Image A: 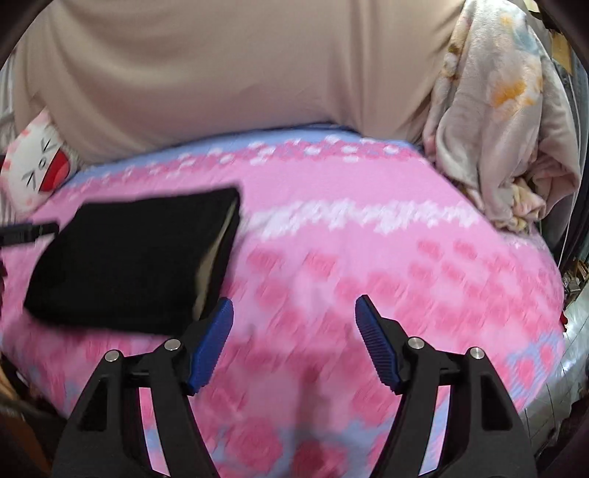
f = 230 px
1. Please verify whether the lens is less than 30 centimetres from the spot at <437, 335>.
Yes
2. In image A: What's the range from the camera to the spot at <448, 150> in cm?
39.1
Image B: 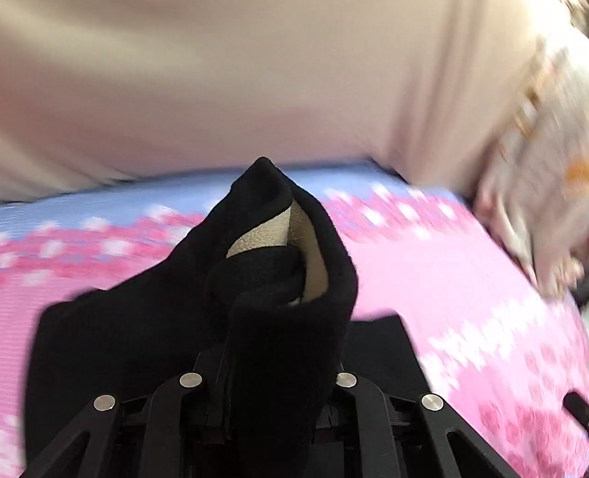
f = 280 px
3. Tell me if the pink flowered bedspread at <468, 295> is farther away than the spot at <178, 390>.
Yes
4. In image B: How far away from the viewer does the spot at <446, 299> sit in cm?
34.2
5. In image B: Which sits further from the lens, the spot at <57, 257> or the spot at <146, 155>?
spot at <146, 155>
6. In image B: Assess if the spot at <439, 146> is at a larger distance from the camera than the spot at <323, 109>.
Yes
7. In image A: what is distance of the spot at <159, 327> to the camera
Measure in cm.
14.8
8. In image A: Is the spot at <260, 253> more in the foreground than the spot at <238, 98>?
Yes
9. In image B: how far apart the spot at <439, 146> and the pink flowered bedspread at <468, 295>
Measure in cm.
27.2
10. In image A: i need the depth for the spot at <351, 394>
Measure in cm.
13.0
